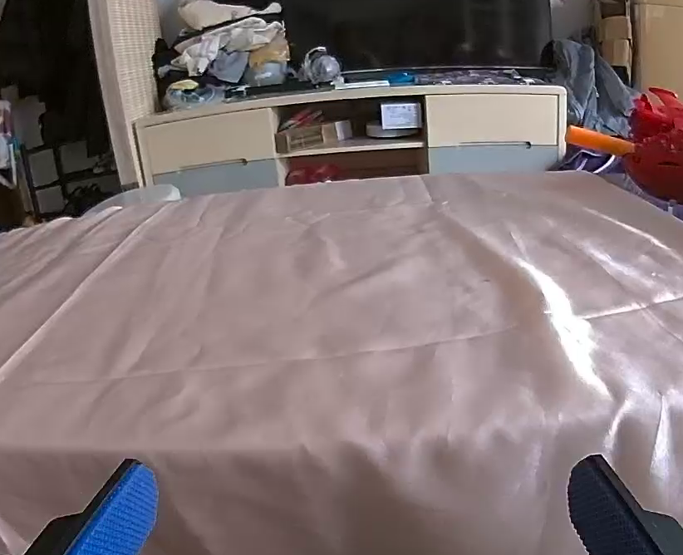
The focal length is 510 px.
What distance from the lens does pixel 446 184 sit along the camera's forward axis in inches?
25.43

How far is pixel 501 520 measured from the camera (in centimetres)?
24.7

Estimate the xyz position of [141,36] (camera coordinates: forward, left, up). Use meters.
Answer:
(1.698, 0.762, 0.935)

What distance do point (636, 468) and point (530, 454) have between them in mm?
70

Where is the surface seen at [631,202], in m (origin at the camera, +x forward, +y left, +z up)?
(0.510, -0.326, 0.091)

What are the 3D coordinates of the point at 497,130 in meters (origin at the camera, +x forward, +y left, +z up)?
(1.603, -0.512, 0.496)

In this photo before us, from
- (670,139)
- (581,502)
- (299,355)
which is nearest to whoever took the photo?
(581,502)

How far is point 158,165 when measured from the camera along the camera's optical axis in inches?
66.87

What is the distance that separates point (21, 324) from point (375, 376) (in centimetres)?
32.5

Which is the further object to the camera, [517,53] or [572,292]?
[517,53]

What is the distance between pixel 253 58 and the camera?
1.810 m

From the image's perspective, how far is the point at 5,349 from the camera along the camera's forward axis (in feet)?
1.152

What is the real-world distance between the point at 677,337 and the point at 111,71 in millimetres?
1757

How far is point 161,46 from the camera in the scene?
185.4cm

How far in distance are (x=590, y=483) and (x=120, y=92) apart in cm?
180.4

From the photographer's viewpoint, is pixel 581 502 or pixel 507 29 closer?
pixel 581 502

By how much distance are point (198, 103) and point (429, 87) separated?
2.679ft

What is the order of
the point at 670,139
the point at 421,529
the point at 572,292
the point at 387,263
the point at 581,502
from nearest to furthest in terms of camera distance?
the point at 581,502 < the point at 421,529 < the point at 572,292 < the point at 387,263 < the point at 670,139

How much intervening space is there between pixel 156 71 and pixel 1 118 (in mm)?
827

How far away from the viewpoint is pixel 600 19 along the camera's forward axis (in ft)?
5.479

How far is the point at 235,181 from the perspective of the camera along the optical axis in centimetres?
172.8

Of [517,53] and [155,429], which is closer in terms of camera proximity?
[155,429]

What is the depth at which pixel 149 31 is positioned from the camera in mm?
1777
